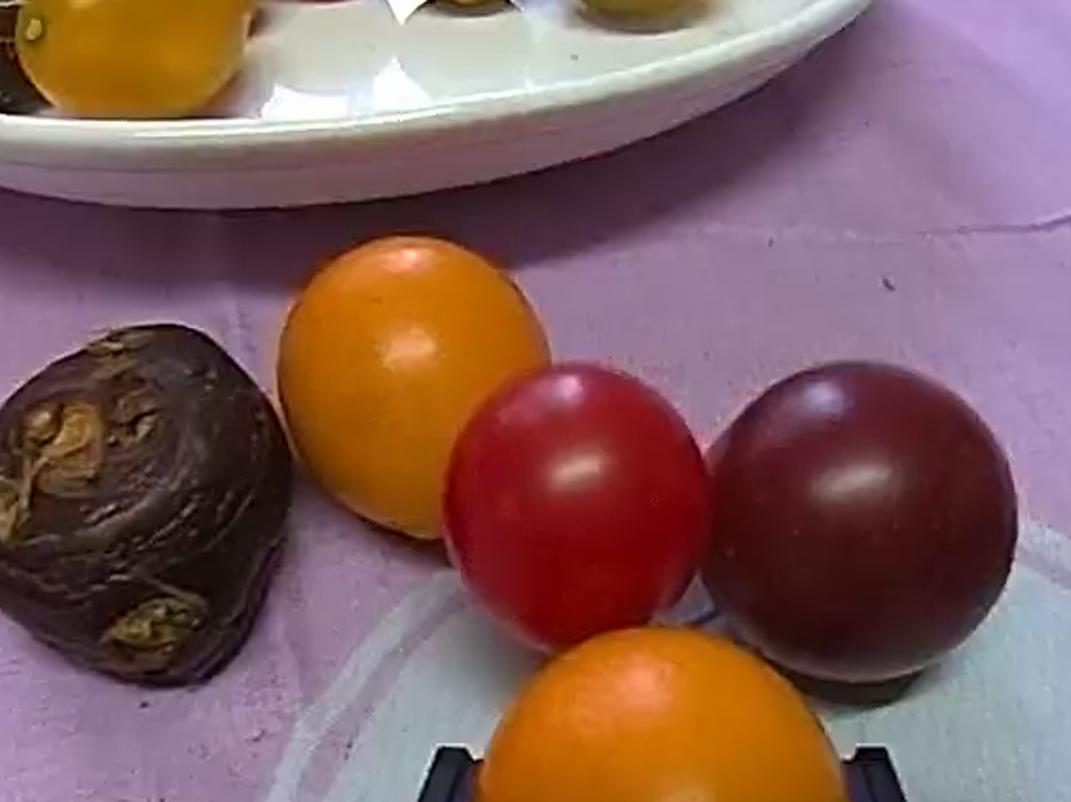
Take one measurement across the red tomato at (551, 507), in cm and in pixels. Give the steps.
Actual size ≈ 2.9 cm
Opposite edges: (445, 538), (704, 464)
Size in pixels = sqrt((704 - 445)^2 + (538 - 464)^2) = 269 px
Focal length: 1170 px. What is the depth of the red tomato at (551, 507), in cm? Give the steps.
Depth = focal length * actual size / size in pixels = 1170 * 2.9 / 269 = 12.6 cm
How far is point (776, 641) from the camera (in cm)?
13.2
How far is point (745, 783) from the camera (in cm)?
9.9
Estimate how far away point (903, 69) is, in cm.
24.3
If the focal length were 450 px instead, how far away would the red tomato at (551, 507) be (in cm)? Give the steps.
Depth = focal length * actual size / size in pixels = 450 * 2.9 / 269 = 4.9 cm
